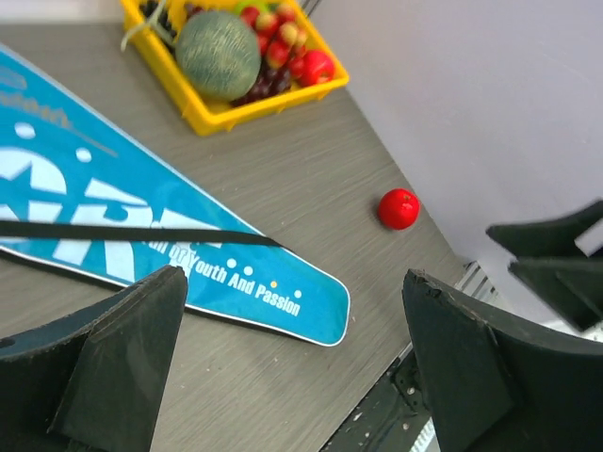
L/R of the blue fabric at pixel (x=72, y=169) w.r.t. gripper	left
